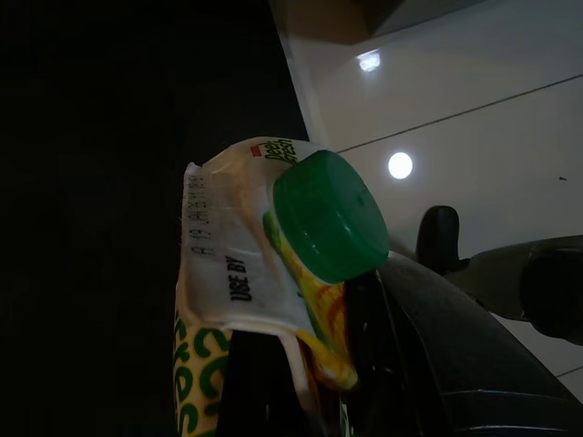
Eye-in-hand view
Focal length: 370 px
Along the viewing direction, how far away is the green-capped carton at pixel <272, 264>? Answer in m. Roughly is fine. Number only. 0.07
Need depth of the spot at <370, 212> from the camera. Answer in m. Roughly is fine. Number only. 0.08
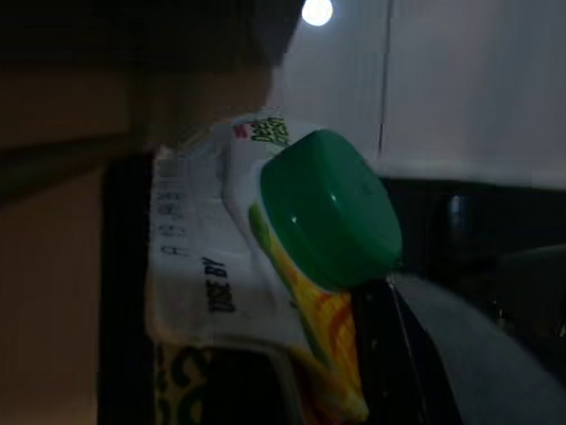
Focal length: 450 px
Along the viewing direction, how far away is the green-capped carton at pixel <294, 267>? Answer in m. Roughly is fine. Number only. 0.08
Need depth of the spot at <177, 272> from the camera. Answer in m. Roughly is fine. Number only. 0.07
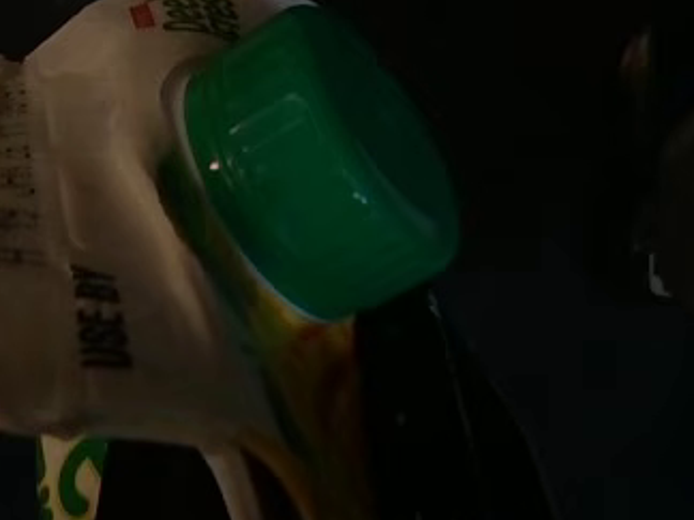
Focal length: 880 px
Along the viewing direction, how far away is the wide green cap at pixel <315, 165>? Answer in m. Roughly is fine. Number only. 0.06
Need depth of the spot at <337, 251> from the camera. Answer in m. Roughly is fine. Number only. 0.07
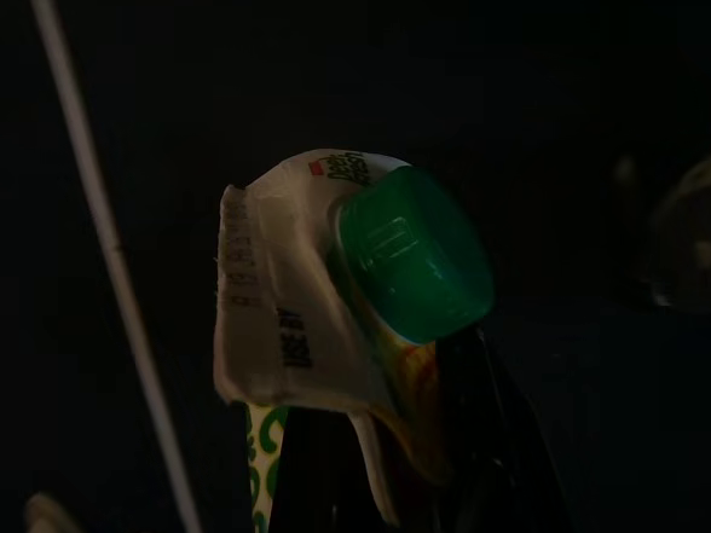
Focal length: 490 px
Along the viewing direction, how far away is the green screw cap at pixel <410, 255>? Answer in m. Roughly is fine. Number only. 0.07
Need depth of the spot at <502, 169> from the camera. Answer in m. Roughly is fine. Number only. 0.36
